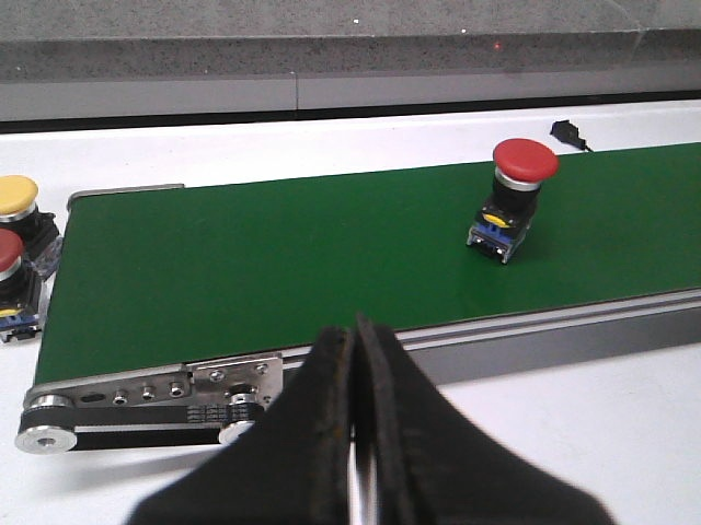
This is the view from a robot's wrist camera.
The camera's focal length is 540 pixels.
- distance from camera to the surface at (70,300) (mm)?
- 318 millimetres, roughly.
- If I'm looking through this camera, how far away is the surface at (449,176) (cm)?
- It's roughly 43.0 centimetres from the lens.
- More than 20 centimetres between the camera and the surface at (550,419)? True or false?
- true
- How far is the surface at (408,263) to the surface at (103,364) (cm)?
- 19.0 centimetres
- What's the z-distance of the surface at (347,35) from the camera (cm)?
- It's roughly 53.7 centimetres from the lens.
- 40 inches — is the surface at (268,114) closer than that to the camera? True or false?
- true
